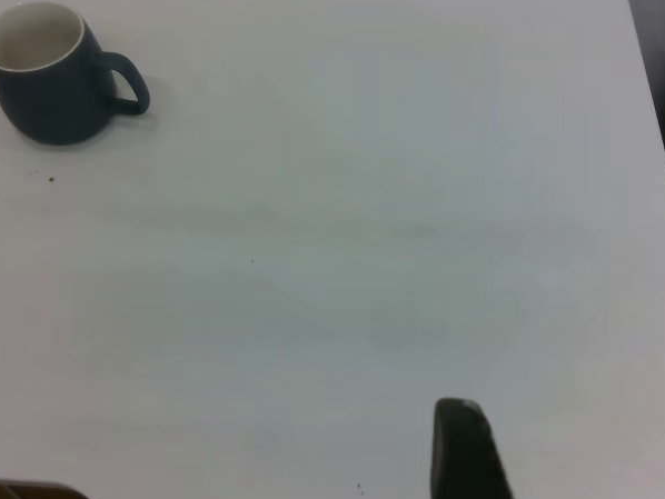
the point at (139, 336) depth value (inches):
19.8
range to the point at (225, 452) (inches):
18.2
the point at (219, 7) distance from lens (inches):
26.3
